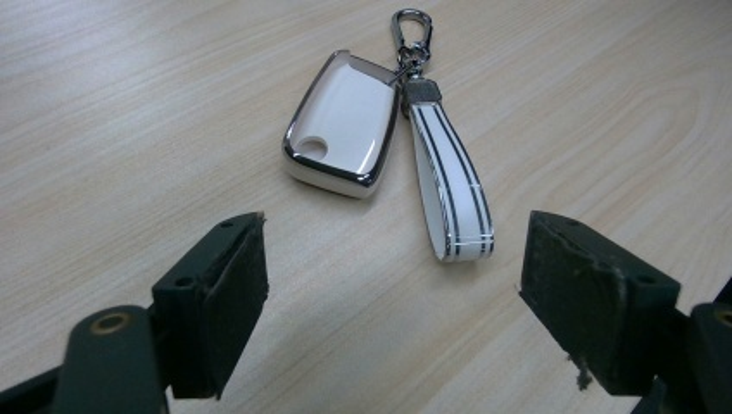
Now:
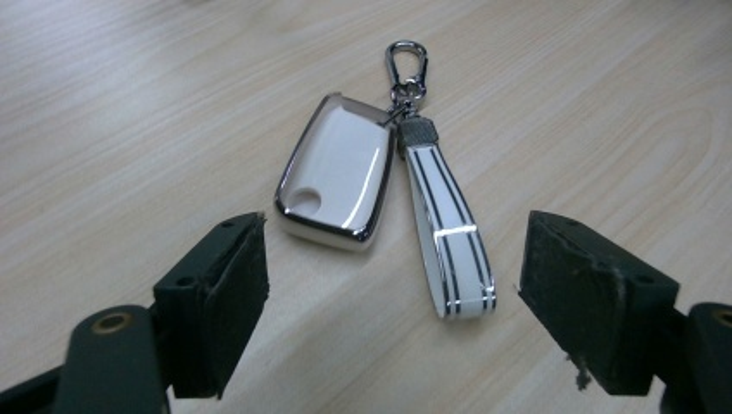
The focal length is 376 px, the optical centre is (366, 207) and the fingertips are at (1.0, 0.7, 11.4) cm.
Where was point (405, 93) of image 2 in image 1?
[410, 56]
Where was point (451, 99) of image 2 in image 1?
[454, 65]
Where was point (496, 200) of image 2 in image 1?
[495, 160]
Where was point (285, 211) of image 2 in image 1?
[293, 154]
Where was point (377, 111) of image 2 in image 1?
[383, 70]
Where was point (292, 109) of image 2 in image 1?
[299, 66]
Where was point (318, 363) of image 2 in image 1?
[320, 297]
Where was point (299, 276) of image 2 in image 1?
[303, 220]
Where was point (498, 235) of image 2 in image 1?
[496, 192]
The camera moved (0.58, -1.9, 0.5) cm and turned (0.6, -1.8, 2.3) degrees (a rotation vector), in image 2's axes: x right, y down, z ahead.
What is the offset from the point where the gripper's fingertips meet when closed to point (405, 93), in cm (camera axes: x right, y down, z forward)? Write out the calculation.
Match in image 1: (410, 56)
Lens distortion: small
With the camera's turn undone = (410, 56) rotated by (-0.6, 1.8, -2.3) degrees = (416, 58)
Parallax in y = 58 - 93 = -35 px
Pixels from centre = 58 - 207 = -149 px
Depth = (focal length * move down - pixels from centre * move ahead) / parallax = (376 * (-1.9) - (-149) * 0.5) / (-35) = (-714.4 - (-74.5)) / (-35) = -639.9 / (-35) = 18.3 cm
Right of the camera = (x - centre x) * depth / focal length = (405 - 366) * 18.3 / 376 = 1.9 cm
Down from the camera = (y - centre y) * depth / focal length = (93 - 207) * 18.3 / 376 = -5.5 cm
From the fingertips = (right, down, depth) - fingertips = (1.9, -5.5, 18.3) - (1.0, 0.7, 11.4) = (0.9, -6.2, 6.9) cm
Between the fingers? no
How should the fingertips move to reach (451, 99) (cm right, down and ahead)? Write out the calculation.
Match in image 1: (454, 65)
Lens distortion: small
With the camera's turn undone = (454, 65) rotated by (-0.6, 1.8, -2.3) degrees = (460, 65)
Parallax in y = 65 - 99 = -34 px
Pixels from centre = 65 - 207 = -142 px
Depth = (focal length * move down - pixels from centre * move ahead) / parallax = (376 * (-1.9) - (-142) * 0.5) / (-34) = (-714.4 - (-71)) / (-34) = -643.4 / (-34) = 18.9 cm
Right of the camera = (x - centre x) * depth / focal length = (451 - 366) * 18.9 / 376 = 4.3 cm
Down from the camera = (y - centre y) * depth / focal length = (99 - 207) * 18.9 / 376 = -5.4 cm
From the fingertips = (right, down, depth) - fingertips = (4.3, -5.4, 18.9) - (1.0, 0.7, 11.4) = (3.3, -6.1, 7.5) cm
Between the fingers? no
